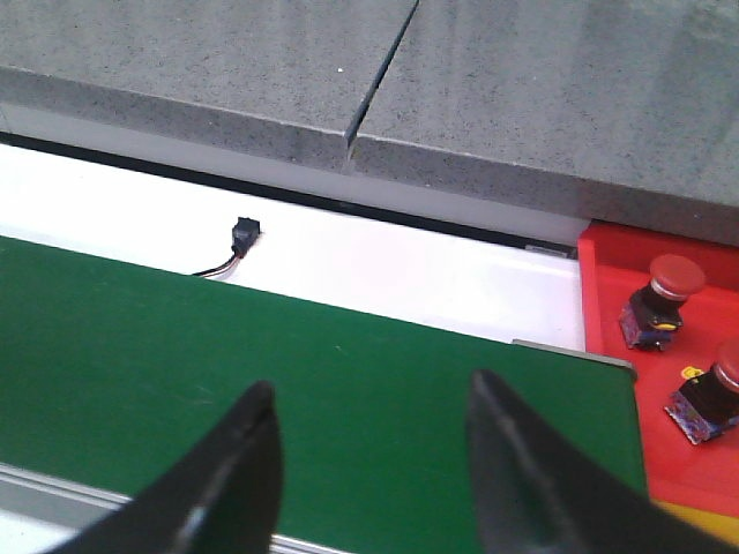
Which direction, right or left, do you sweep the red button at (678, 274) to get it farther from the gripper, as the camera sees it?
A: left
B: right
B
If someone accidentally deleted half the image and the part of the red tray at (686, 473) survived, which half went, left or right?
A: right
B: left
B
